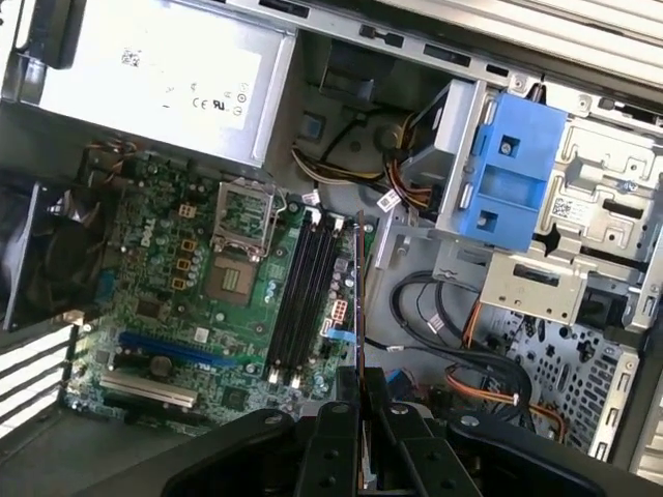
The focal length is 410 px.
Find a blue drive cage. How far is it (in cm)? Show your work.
Location: (514, 150)
Edges: (488, 242), (529, 100)
Span in pixels = √((529 − 488)² + (242 − 100)²) = 148 px
True span ≈ 8.2 cm
Depth = focal length × true span ÷ span in pixels = 410 × 8.2 ÷ 148 = 22.7 cm
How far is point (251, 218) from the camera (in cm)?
36.5
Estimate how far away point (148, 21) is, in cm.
22.4
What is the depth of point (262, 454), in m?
0.099
